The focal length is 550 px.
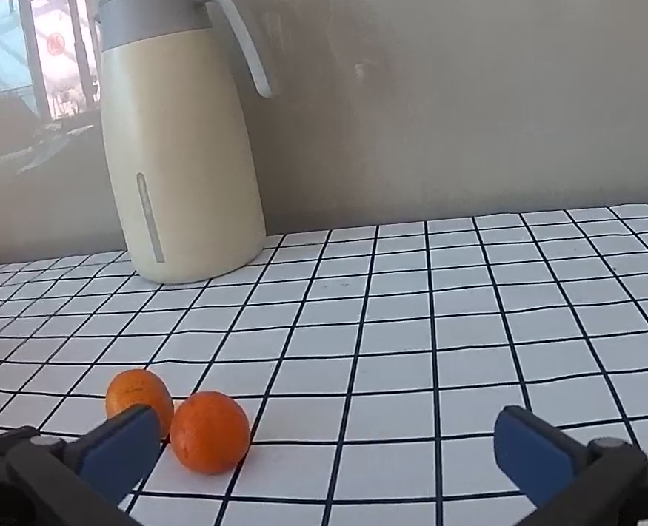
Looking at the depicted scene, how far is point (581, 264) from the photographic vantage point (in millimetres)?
394

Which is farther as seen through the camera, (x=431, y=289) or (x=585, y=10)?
(x=585, y=10)

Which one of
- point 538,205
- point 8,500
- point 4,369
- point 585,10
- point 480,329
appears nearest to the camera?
point 8,500

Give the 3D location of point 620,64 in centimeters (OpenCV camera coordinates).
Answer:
(29.4, -20.1, 47.1)

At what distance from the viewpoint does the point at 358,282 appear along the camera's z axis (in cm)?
42.8

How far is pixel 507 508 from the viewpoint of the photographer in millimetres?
200

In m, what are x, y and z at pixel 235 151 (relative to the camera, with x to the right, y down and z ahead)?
(-0.077, -0.097, 0.468)

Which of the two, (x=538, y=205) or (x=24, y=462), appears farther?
(x=538, y=205)

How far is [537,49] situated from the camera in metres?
0.482

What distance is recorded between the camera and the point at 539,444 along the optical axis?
4.11 inches

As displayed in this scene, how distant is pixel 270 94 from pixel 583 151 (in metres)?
0.315

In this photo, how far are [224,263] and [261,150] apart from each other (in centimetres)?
14.7

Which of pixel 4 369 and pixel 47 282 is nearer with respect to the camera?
pixel 4 369

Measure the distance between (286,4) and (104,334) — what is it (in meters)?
0.353

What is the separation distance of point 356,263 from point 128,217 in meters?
0.204

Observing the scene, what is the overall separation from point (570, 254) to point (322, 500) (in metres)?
0.299

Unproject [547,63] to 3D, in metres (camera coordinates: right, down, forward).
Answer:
(0.217, -0.196, 0.485)

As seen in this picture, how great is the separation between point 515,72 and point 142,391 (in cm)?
44.0

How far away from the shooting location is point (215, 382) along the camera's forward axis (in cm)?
32.7

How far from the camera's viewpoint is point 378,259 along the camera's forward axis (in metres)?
0.465

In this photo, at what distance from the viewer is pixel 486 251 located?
44.8cm

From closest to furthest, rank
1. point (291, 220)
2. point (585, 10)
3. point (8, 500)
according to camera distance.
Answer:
point (8, 500)
point (585, 10)
point (291, 220)

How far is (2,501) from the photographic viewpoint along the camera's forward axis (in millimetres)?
73
